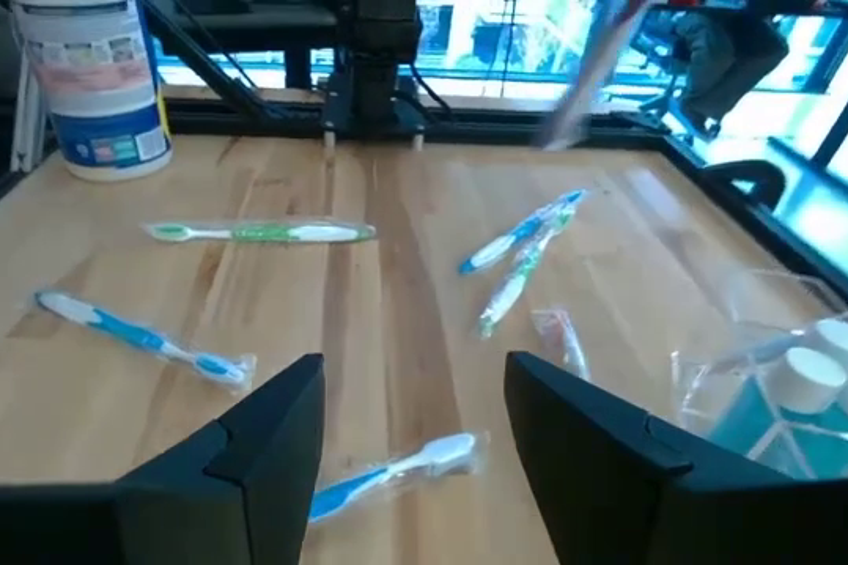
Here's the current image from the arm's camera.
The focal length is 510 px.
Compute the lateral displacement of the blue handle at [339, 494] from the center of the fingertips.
Left 2.8 centimeters
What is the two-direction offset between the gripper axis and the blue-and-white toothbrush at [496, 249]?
Right 9.3 centimeters / down 7.2 centimeters
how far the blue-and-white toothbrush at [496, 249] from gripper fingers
Roughly 34.5 centimeters
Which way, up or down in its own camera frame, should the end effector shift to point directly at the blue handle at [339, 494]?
Down
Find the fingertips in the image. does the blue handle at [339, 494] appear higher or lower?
Lower
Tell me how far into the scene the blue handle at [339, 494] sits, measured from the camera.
Roughly 24.4 centimeters
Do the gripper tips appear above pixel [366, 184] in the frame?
No
